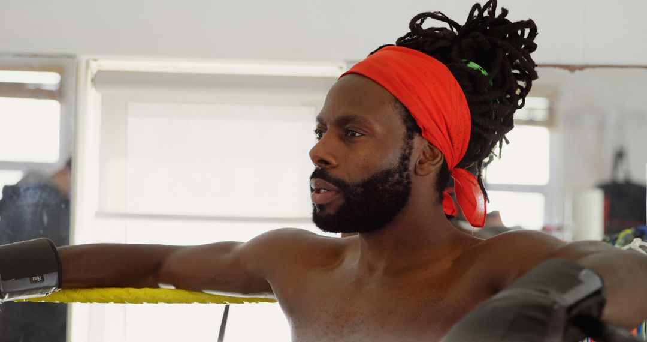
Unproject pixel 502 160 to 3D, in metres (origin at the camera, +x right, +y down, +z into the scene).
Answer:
(0.79, -0.05, 2.85)

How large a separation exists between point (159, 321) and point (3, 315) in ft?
2.23

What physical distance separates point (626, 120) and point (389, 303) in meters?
2.15

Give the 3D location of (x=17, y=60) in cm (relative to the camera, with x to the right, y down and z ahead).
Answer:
(-133, -48, 283)

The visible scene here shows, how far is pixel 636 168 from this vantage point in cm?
283

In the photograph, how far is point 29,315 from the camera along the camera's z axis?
2846mm

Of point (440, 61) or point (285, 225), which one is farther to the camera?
point (285, 225)

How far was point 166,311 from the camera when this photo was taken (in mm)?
2895

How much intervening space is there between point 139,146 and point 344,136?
2061mm

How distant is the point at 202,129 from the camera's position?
3023 millimetres

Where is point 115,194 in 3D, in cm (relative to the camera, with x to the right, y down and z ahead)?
(-96, 11, 301)

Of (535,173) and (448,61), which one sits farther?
(535,173)

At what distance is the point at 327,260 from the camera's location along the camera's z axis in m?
1.32

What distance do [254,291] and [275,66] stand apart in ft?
5.34

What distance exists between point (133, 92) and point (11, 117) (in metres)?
0.56

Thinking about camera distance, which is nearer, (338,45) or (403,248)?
(403,248)

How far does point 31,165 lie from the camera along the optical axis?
288cm

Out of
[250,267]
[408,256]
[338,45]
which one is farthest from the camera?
[338,45]

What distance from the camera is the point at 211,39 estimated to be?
282 cm

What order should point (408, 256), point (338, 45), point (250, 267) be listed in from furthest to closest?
point (338, 45) > point (250, 267) > point (408, 256)

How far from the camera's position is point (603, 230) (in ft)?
9.33

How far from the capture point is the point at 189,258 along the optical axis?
1.45m

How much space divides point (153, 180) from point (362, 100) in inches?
80.3
